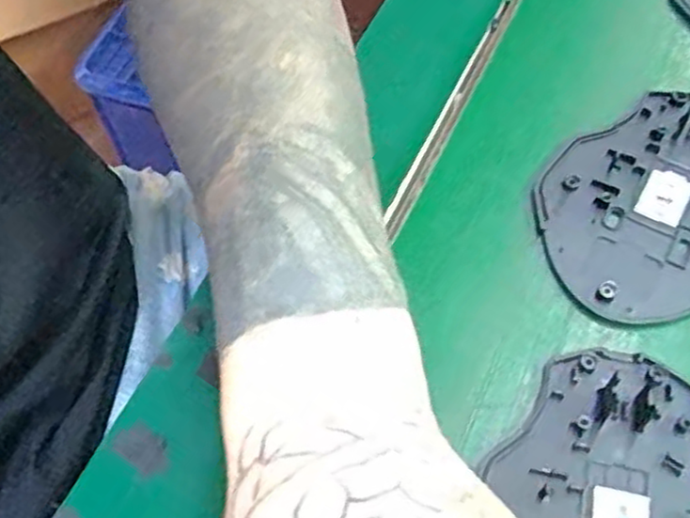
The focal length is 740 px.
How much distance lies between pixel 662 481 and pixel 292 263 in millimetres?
136

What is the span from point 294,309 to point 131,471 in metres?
0.092

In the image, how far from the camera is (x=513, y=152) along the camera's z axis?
0.302m

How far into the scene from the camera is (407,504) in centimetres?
17.4

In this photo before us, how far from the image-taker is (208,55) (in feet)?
0.783

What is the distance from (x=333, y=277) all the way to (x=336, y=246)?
1.0cm

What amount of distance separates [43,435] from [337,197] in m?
0.177

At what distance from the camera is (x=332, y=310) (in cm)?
19.7

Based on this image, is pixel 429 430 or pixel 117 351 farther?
pixel 117 351

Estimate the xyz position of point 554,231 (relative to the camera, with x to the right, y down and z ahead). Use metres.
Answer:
(0.079, -0.010, 0.281)

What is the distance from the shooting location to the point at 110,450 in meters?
0.248

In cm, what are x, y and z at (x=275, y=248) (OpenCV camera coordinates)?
(-1.9, -0.3, 20.4)

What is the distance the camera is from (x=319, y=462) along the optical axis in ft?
0.584

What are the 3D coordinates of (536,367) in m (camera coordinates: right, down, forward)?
(0.066, 0.037, 0.256)

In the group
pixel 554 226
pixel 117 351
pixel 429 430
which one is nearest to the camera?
pixel 429 430

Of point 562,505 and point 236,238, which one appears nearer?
point 236,238

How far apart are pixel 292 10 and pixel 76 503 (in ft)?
0.578

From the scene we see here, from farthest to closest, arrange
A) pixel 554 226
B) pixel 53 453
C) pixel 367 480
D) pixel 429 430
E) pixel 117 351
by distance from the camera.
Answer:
pixel 117 351, pixel 53 453, pixel 554 226, pixel 429 430, pixel 367 480

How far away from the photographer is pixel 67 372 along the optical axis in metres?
0.318

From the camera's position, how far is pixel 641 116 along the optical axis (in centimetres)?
30.8

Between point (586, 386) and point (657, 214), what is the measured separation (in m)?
0.078

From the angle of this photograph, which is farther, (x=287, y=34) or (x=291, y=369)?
(x=287, y=34)

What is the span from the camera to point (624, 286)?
26.7 cm
